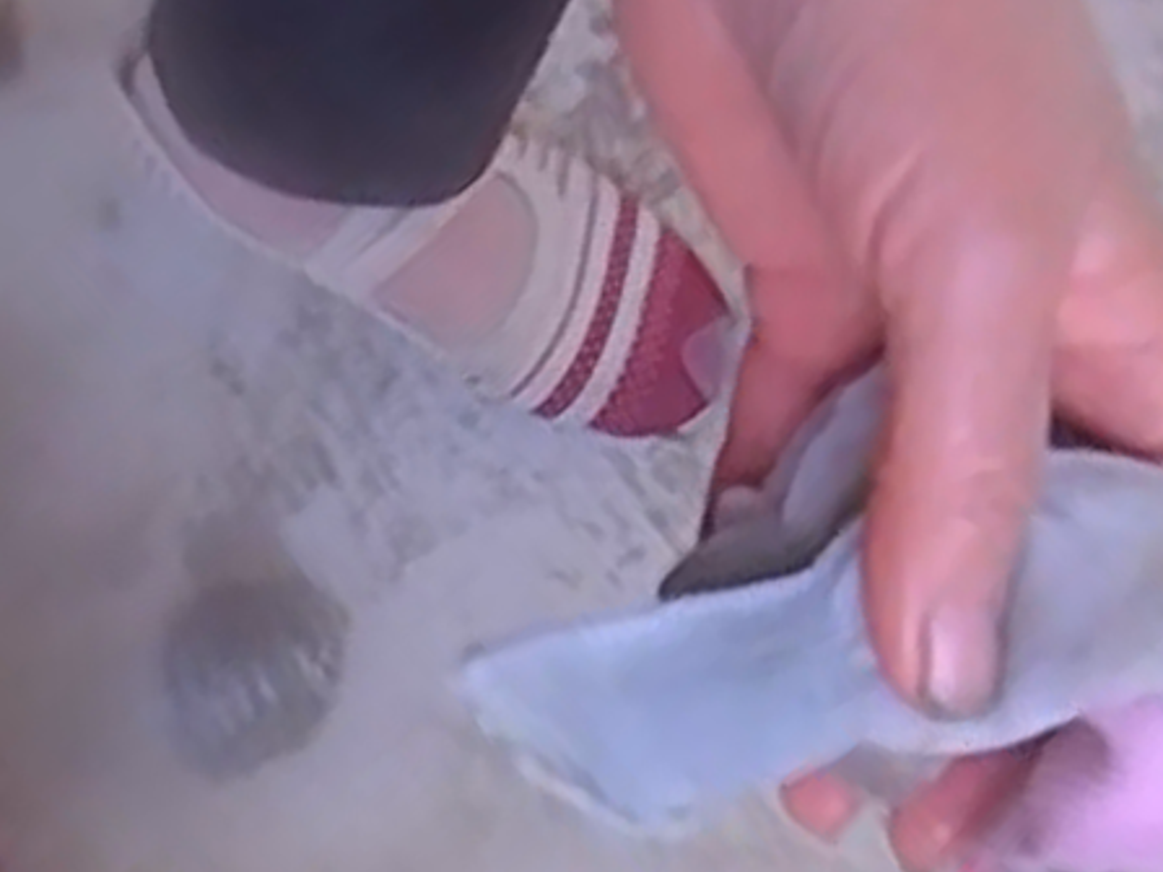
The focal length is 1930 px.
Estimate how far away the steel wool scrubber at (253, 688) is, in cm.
64.2
